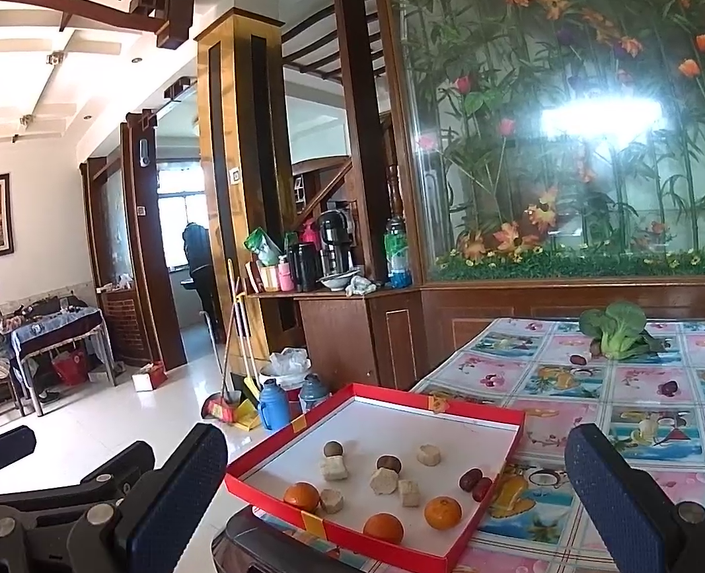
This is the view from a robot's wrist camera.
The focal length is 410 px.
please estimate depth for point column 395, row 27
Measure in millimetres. 1554 millimetres, roughly.
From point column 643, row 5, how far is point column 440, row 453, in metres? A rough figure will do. Somewhere around 1.68 metres.
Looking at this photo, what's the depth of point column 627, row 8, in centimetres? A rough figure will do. It's about 100 centimetres away.
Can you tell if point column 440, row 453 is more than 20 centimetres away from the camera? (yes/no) yes
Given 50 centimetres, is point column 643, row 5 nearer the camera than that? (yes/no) no
